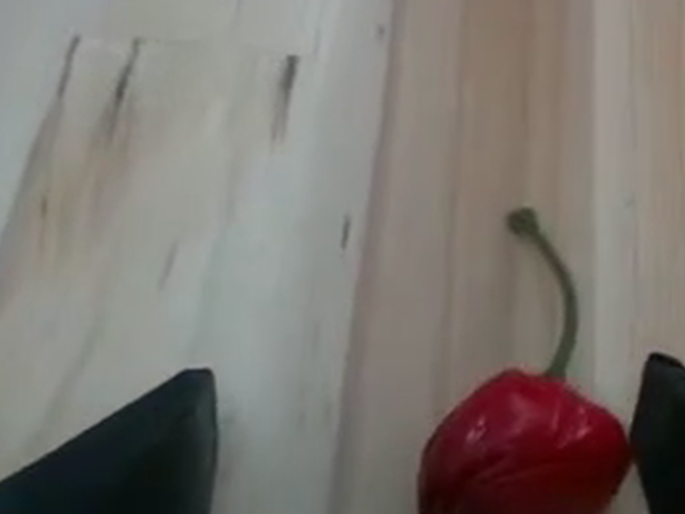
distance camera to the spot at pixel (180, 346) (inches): 4.7
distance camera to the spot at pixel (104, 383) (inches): 4.6
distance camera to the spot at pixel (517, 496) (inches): 3.7
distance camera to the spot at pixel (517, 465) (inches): 3.7
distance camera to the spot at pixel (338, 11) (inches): 5.7
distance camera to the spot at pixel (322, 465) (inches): 4.4
